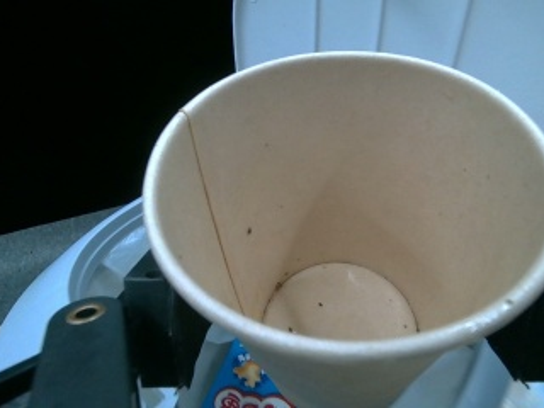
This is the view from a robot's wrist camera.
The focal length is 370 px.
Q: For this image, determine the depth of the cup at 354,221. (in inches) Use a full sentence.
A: In camera coordinates, the cup at 354,221 has a depth of 5.4 inches.
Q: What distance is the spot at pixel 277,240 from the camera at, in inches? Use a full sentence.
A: Relative to the camera, the spot at pixel 277,240 sits at a depth of 5.3 inches.
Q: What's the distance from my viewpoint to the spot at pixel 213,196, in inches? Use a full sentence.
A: From the look of it, the spot at pixel 213,196 is 3.6 inches from the camera.
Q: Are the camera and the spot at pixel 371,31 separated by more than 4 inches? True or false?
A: true
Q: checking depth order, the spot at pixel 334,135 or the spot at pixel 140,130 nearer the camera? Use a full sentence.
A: When the spot at pixel 334,135 and the spot at pixel 140,130 are compared by distance to the camera, the closer is the spot at pixel 334,135.
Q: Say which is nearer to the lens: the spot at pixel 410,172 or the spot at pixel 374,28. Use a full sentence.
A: The spot at pixel 410,172 and the spot at pixel 374,28 differ in depth, and the closer of them is the spot at pixel 410,172.
